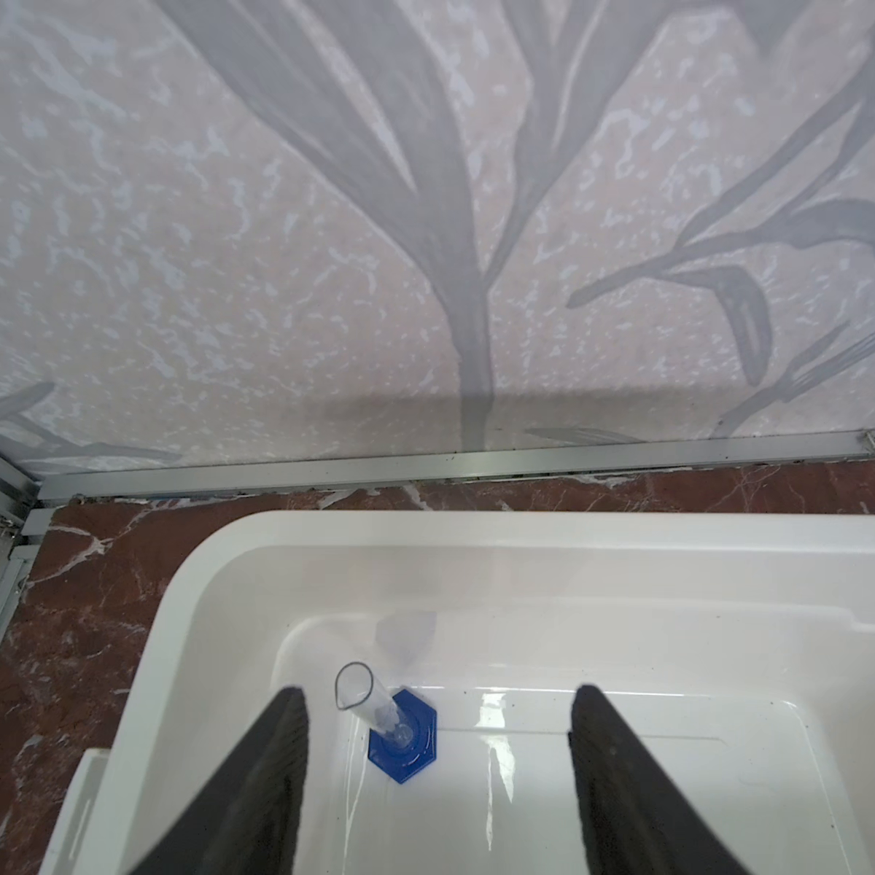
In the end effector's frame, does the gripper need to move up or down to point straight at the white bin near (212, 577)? Down
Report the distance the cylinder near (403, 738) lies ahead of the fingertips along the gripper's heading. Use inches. 4.6 in
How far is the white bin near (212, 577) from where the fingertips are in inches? 4.1 in
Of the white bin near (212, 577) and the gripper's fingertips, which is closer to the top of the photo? The white bin near (212, 577)
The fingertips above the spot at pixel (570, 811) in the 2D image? Yes
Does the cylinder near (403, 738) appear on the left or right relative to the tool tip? Left
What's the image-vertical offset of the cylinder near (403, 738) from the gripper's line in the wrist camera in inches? Down by 7.2 in
